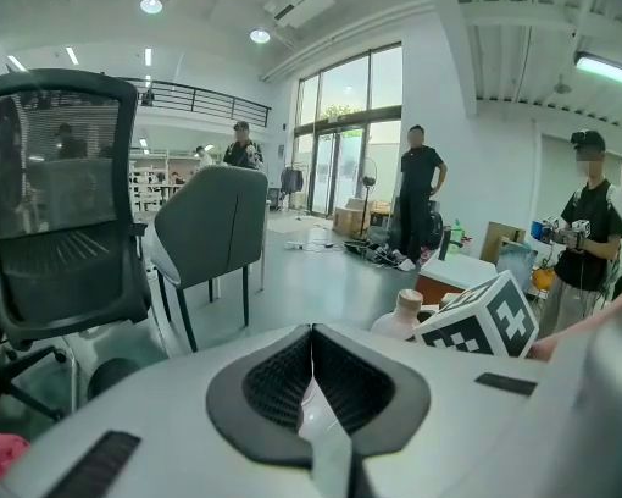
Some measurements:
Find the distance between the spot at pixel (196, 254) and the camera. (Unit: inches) Close to 21.4in.
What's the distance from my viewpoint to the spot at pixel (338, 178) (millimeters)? That's 4088mm.
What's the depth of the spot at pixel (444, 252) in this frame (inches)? Looks like 37.2in.
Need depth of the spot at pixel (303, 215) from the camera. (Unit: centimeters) Looks like 457.9cm.
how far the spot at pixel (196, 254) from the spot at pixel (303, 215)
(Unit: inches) Close to 162.7in.
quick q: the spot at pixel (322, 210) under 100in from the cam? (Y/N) N.
